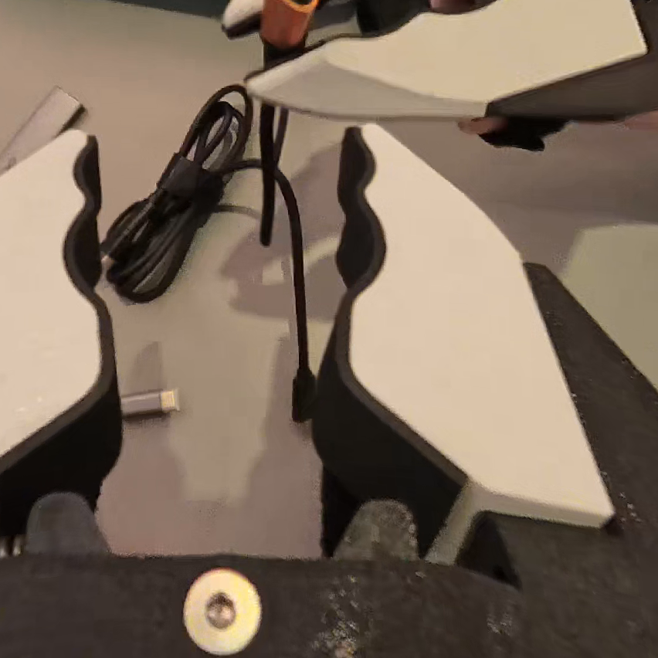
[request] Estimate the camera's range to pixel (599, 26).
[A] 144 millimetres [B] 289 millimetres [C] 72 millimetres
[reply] [A] 144 millimetres
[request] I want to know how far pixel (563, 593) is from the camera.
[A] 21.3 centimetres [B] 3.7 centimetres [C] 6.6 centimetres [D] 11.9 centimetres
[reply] [C] 6.6 centimetres
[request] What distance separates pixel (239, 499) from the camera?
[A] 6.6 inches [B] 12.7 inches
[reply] [B] 12.7 inches
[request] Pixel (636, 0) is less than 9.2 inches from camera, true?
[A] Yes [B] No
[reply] [A] Yes
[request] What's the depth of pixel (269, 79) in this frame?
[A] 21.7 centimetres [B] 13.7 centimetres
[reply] [B] 13.7 centimetres
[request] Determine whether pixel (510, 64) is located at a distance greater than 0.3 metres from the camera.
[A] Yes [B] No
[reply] [B] No
